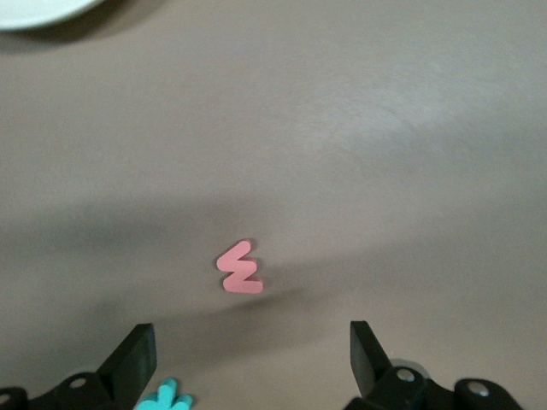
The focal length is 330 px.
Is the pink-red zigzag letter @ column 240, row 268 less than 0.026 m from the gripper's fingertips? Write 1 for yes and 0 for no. 0
